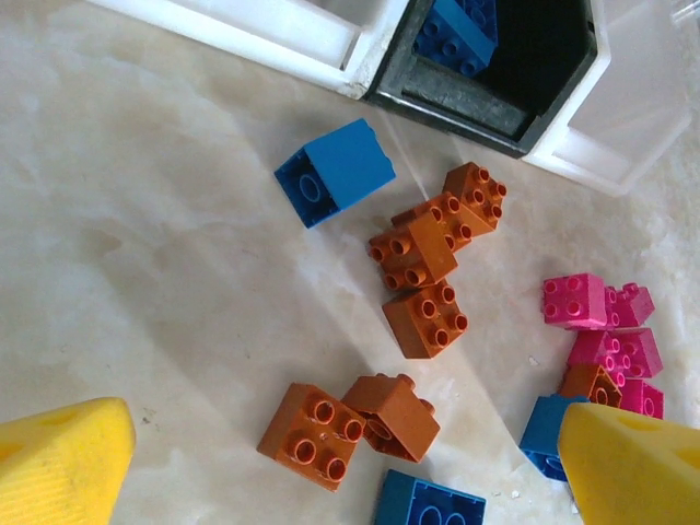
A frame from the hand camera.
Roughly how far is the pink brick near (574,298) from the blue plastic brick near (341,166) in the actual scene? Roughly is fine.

7 in

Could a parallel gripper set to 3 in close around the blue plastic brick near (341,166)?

yes

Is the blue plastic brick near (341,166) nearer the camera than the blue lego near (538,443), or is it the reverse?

the blue plastic brick

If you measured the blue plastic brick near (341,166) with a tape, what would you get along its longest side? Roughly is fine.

2 in

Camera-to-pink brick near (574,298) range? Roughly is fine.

11 in

